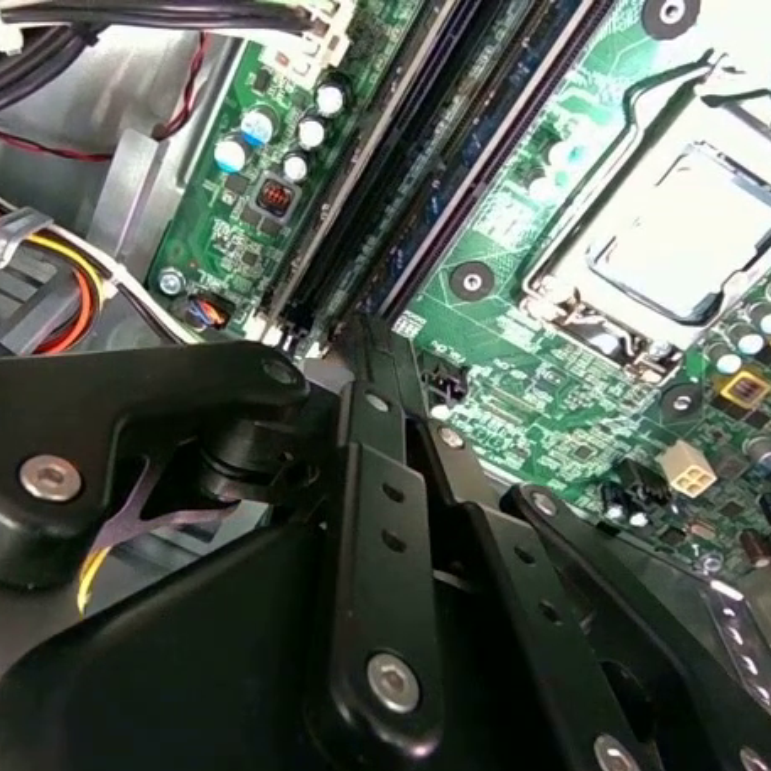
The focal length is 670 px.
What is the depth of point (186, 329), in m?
0.196
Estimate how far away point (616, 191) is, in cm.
16.4
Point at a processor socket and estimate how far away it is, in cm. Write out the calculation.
Pixel: (702, 194)
Edges: (592, 174), (765, 272)
Apparent size = √((765 − 592)² + (272 − 174)²) = 199 px
Real size ≈ 5.1 cm
Distance from the camera = focal length × real size / apparent size = 670 × 5.1 / 199 = 17.2 cm
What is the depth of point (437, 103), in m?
0.156
